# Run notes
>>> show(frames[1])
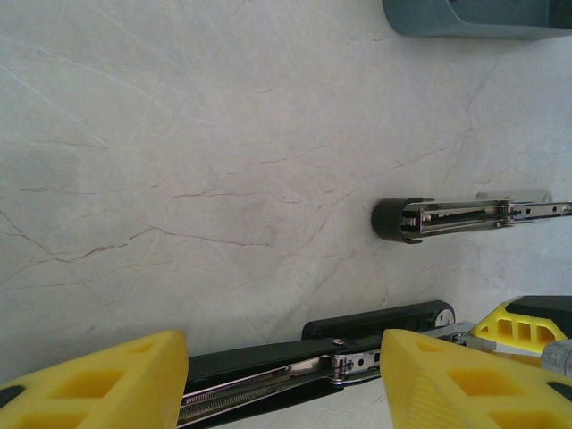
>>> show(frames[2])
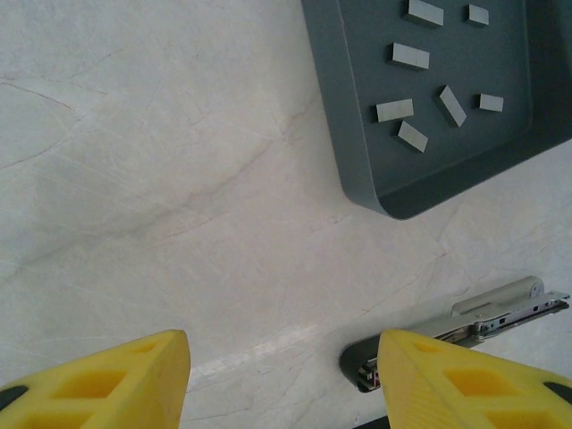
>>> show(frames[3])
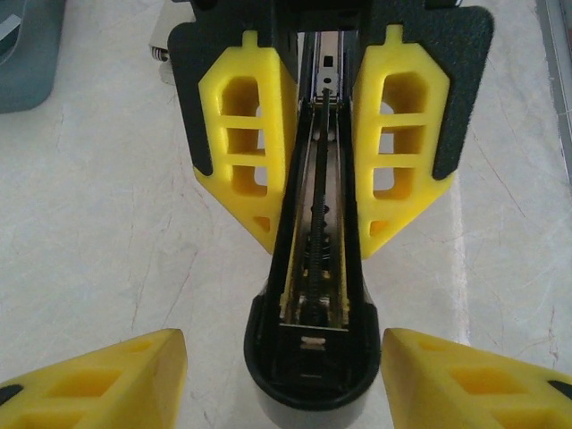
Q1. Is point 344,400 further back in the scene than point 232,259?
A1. Nope

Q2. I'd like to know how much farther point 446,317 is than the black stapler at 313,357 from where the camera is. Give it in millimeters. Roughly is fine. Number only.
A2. 118

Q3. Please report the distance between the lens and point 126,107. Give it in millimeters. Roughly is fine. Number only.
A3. 246

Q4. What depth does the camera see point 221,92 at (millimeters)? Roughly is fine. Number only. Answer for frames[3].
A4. 87

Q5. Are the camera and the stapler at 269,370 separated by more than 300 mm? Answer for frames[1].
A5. Nope

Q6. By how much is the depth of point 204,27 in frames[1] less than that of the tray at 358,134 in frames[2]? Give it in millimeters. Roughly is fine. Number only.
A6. 55

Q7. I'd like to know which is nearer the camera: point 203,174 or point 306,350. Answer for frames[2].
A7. point 203,174

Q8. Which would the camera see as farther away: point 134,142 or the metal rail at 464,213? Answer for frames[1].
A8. metal rail at 464,213

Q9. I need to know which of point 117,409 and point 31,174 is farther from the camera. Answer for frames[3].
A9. point 31,174

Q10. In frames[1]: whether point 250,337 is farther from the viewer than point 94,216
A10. Yep

